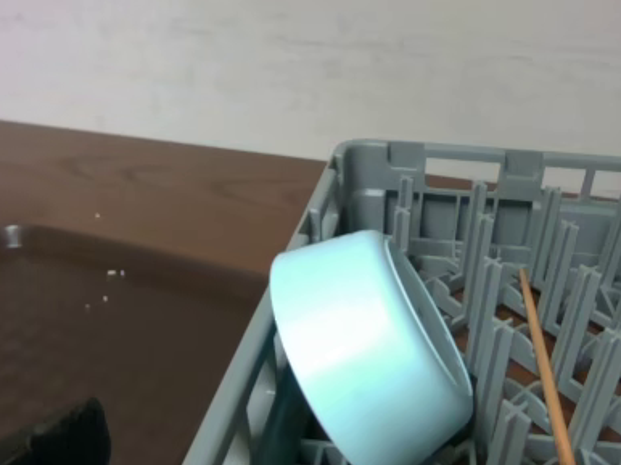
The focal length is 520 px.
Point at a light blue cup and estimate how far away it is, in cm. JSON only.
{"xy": [375, 362], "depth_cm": 19.6}
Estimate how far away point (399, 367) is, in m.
0.198
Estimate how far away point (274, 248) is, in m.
0.467
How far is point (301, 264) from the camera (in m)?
0.224
